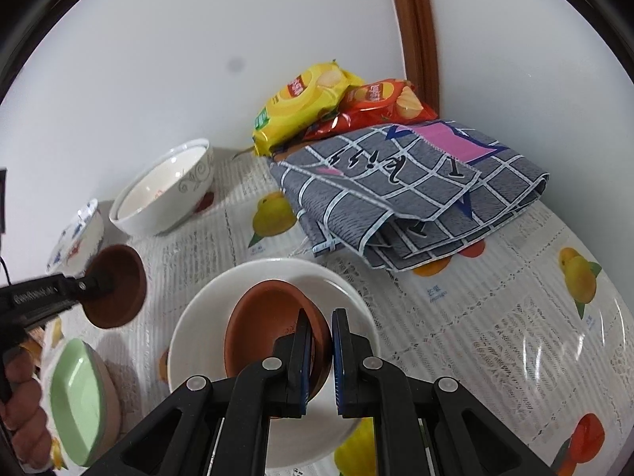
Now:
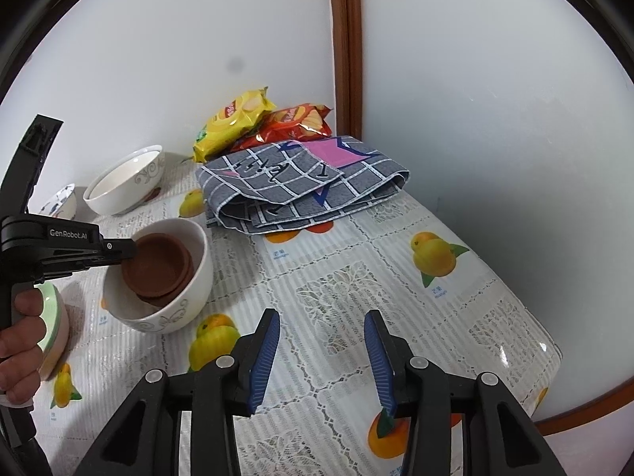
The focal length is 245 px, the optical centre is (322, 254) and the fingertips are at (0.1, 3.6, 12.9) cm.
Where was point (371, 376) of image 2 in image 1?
[552, 434]
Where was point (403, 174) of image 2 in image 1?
[546, 178]
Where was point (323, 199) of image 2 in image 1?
[469, 210]
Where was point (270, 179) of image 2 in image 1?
[391, 179]
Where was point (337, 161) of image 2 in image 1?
[462, 154]
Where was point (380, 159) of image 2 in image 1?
[513, 155]
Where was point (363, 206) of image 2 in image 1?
[510, 217]
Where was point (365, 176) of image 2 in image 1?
[507, 177]
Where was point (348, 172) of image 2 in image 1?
[483, 171]
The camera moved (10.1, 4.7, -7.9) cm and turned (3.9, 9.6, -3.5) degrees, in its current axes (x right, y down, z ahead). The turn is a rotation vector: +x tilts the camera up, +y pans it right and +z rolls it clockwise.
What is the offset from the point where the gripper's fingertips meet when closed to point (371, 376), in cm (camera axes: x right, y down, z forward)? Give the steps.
In image 1: (552, 434)
Lens distortion: too large to triangulate
Depth ≈ 17.2 cm
Right of the camera ≈ 3.9 cm
Down from the camera ≈ 9.5 cm
From the fingertips = (right, down, depth) - fingertips = (3.9, 9.5, 17.2) - (0.1, 3.6, 12.9) = (3.8, 5.9, 4.3) cm
Between the fingers? no
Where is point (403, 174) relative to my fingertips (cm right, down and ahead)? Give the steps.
In image 1: (546, 178)
Lens distortion: too large to triangulate
Depth ≈ 28.7 cm
Right of the camera ≈ 10.3 cm
Down from the camera ≈ -10.1 cm
From the fingertips = (right, down, depth) - fingertips = (10.3, -10.1, 28.7) - (0.1, 3.6, 12.9) = (10.2, -13.7, 15.8) cm
Between the fingers? no
